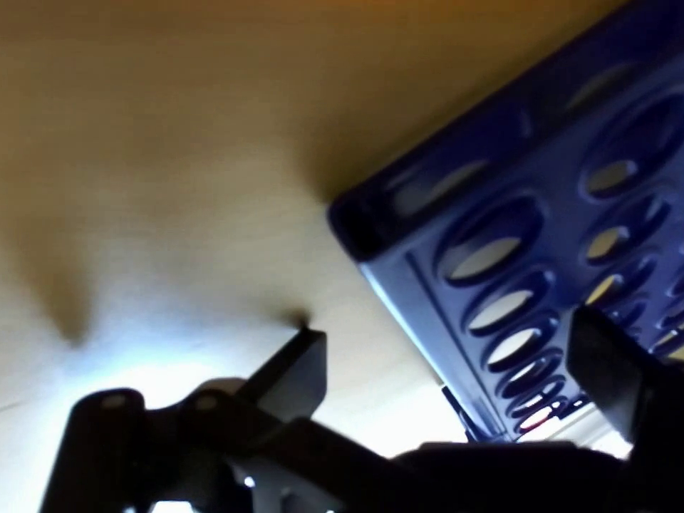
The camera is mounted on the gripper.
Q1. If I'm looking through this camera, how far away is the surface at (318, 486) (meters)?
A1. The camera is 0.086 m from the surface at (318, 486).

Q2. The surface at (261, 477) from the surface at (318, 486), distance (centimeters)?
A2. Roughly 2.3 cm.

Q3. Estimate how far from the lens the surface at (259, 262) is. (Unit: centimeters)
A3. About 11.0 cm.

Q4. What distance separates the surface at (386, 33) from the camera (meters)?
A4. I'd say 0.079 m.

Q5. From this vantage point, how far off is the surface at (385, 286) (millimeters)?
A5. Close to 116 mm.

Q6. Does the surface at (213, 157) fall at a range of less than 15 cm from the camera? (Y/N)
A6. Y.

